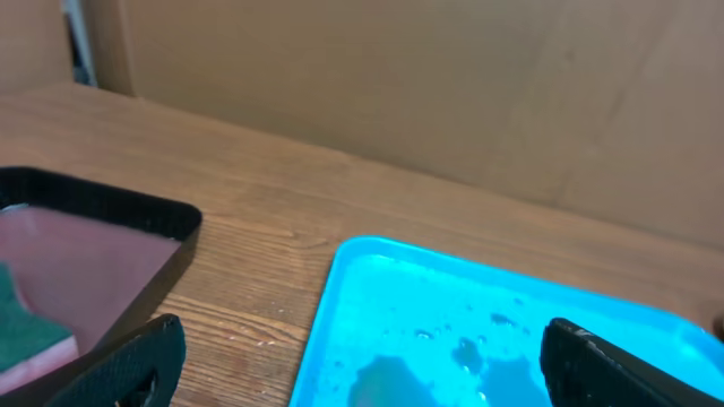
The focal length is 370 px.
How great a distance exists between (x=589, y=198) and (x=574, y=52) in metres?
0.244

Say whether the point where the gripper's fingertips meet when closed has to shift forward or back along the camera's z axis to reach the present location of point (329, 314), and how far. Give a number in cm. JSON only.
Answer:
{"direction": "forward", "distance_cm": 20.9}

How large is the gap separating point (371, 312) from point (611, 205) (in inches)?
20.04

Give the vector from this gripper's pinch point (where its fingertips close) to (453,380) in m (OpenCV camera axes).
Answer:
(0.069, 0.101, 0.186)

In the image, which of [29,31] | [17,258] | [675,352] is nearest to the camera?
[17,258]

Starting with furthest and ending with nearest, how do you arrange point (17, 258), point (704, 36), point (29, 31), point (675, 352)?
point (29, 31), point (704, 36), point (675, 352), point (17, 258)

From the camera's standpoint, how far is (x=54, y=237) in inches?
12.14

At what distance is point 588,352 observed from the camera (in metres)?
0.076

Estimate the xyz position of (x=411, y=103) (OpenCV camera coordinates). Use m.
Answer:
(0.072, -0.155, 0.561)

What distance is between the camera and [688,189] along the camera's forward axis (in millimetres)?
579

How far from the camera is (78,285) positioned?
0.905ft

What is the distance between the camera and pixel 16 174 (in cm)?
31.3

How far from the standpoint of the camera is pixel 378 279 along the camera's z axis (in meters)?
0.359

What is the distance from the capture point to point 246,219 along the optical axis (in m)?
0.397

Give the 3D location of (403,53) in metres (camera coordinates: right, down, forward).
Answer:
(0.056, -0.217, 0.525)

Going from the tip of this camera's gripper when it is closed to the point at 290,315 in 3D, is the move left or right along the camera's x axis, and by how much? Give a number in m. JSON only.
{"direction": "left", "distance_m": 0.060}

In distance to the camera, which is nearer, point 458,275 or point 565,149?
point 458,275

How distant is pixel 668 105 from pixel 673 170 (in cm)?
11.1

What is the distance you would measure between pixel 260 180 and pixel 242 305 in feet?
0.695

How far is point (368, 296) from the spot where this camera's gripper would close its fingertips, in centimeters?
24.6

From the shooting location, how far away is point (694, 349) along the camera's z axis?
1.247 feet

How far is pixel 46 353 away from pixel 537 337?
0.370m

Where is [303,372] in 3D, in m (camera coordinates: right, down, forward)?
(-0.040, 0.112, 0.244)

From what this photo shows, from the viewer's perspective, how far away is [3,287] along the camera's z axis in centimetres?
23.3

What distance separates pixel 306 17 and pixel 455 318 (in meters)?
0.444

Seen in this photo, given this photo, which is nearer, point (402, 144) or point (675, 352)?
point (675, 352)

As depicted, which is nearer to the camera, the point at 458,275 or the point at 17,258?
the point at 17,258
